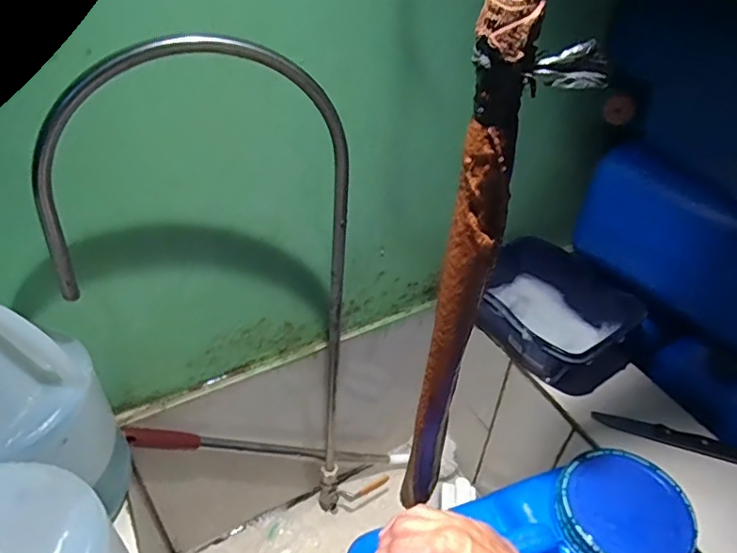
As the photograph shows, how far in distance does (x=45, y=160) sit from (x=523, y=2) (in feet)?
1.04

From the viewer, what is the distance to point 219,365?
672 mm

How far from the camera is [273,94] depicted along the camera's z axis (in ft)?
1.75

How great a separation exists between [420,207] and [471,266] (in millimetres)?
372

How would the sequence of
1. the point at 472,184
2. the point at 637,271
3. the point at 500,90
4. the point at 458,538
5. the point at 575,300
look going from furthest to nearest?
1. the point at 575,300
2. the point at 637,271
3. the point at 458,538
4. the point at 472,184
5. the point at 500,90

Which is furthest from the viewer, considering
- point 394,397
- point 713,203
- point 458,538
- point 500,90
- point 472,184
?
point 394,397

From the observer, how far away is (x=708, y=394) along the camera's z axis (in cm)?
67.6

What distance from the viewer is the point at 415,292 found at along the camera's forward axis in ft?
2.58

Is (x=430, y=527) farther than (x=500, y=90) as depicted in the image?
Yes

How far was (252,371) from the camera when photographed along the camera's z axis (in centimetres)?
69.6

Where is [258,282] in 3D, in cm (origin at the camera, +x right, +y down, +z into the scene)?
(-12.7, 0.7, 62.5)

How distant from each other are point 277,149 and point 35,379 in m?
0.30

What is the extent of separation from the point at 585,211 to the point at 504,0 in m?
0.50

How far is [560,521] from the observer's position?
0.51 m

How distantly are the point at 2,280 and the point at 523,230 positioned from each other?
0.69m

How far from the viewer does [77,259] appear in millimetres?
497

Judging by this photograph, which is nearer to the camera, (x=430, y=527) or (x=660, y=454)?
(x=430, y=527)

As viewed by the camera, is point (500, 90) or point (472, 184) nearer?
point (500, 90)

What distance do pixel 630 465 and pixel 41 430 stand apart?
532 mm

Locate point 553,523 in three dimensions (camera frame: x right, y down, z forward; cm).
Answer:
(17.5, 23.4, 51.6)

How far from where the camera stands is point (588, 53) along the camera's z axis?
28.5cm

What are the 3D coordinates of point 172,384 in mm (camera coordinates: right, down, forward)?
(-234, 129, 651)

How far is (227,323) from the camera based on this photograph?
2.107ft
